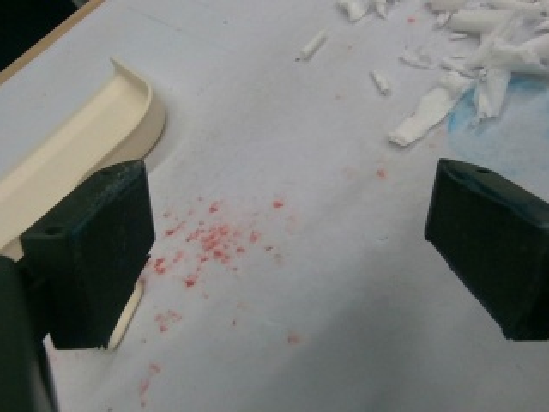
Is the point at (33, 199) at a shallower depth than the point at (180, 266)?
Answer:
nope
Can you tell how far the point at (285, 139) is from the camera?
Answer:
The point at (285, 139) sits about 0.184 meters away.
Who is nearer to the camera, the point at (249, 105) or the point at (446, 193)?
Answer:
Looks like the point at (446, 193).
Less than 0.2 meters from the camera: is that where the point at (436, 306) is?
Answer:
yep
